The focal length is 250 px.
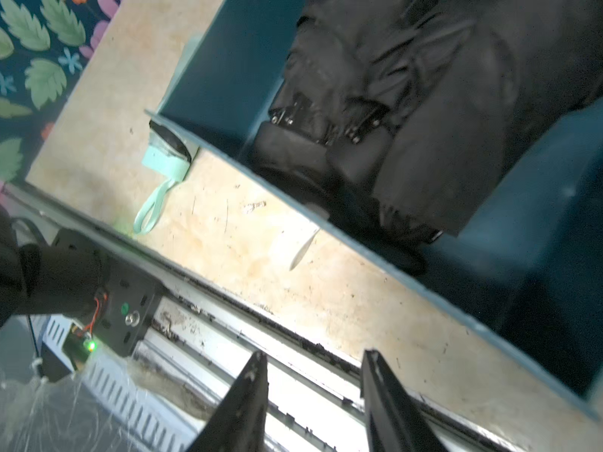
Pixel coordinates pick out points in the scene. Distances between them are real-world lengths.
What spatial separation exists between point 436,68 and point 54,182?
504mm

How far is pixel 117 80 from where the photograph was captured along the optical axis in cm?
38.6

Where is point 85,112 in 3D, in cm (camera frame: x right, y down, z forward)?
(-33.7, -16.6, 39.7)

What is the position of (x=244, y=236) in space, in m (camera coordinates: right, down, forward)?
(-0.054, 0.009, 0.243)

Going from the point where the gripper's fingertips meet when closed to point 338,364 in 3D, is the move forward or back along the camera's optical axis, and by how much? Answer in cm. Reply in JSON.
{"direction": "forward", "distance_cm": 9.8}

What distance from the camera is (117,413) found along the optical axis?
237mm

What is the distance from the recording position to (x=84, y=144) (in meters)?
0.375

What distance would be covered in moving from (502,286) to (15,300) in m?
0.373

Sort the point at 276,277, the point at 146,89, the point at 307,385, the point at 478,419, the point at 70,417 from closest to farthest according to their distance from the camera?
the point at 478,419 < the point at 307,385 < the point at 276,277 < the point at 70,417 < the point at 146,89

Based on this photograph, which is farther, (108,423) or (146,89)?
(146,89)

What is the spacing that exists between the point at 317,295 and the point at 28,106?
1.913 feet

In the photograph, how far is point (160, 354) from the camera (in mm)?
242

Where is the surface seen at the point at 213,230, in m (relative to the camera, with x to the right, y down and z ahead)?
(-0.088, 0.004, 0.257)

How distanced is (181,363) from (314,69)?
9.63 inches

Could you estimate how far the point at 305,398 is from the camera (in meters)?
0.191

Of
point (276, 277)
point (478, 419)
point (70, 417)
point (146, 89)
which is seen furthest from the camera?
point (146, 89)

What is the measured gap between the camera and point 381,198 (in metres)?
0.089

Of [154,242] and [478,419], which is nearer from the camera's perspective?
[478,419]

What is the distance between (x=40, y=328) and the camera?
0.297 metres

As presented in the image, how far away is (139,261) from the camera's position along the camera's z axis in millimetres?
279

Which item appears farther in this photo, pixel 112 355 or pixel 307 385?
pixel 112 355

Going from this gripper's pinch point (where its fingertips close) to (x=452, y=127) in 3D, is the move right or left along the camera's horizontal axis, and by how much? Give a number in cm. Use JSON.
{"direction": "right", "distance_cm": 4.7}

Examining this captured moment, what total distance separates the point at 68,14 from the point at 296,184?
60.1 centimetres

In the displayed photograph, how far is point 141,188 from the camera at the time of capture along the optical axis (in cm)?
30.9

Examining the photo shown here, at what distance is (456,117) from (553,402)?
172 mm

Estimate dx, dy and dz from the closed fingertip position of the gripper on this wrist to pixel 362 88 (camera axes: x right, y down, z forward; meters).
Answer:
(0.024, -0.104, 0.011)

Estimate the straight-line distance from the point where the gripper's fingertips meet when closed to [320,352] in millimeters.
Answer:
113
